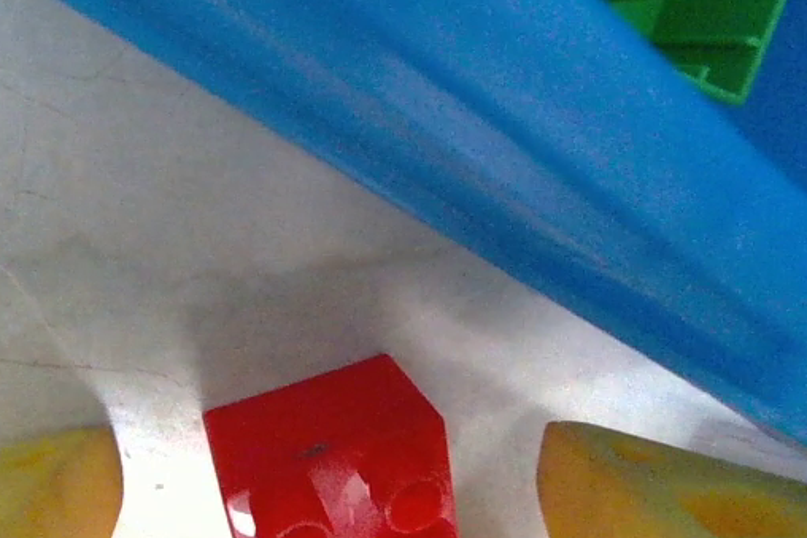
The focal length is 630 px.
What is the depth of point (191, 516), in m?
0.099
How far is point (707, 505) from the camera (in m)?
0.070
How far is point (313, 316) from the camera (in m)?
0.096
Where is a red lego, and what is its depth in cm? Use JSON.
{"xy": [331, 461], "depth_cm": 8.2}
